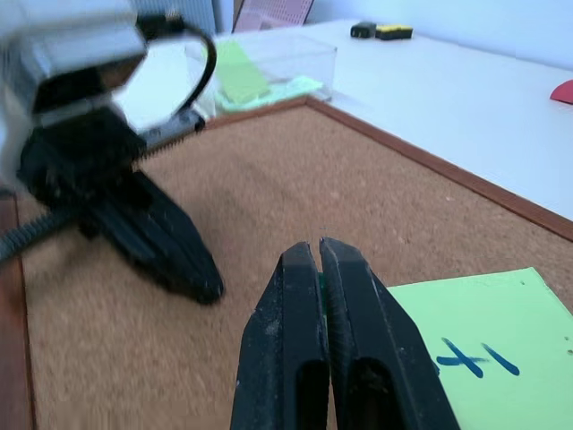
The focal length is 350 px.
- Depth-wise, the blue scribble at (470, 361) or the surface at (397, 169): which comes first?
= blue scribble at (470, 361)
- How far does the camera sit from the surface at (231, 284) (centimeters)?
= 16.8
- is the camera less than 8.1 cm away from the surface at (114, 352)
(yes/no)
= No
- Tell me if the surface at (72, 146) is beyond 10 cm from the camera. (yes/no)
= Yes
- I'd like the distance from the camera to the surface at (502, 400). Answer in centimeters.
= 12.7
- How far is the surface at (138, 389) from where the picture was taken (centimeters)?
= 12.8
